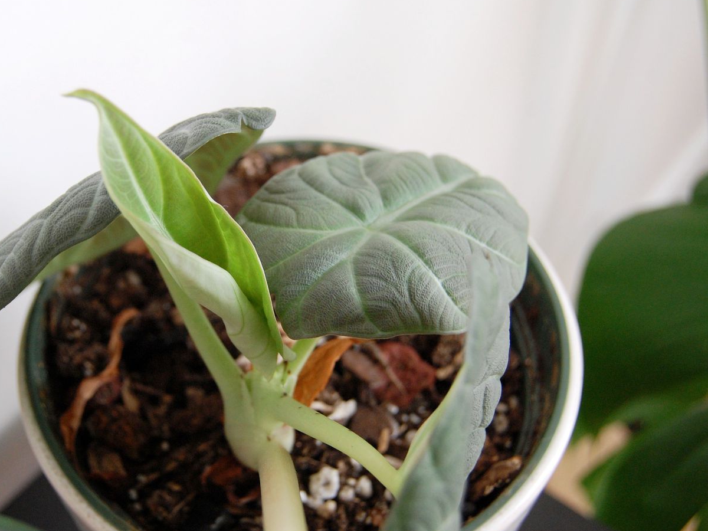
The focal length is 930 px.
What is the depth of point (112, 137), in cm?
16.2
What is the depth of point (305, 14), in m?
0.301
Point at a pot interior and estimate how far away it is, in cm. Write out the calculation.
Location: (525, 340)
Endpoints: (35, 415), (566, 362)
Apparent span = √((566 − 35)² + (415 − 362)²) = 534 px
True span ≈ 13.2 cm
Distance = focal length × true span / apparent span = 930 × 13.2 / 534 = 23.0 cm
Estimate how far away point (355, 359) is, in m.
0.266
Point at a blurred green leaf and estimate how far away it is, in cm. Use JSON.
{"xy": [444, 443], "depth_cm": 14.1}
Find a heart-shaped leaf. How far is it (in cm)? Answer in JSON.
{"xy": [62, 241], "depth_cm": 17.1}
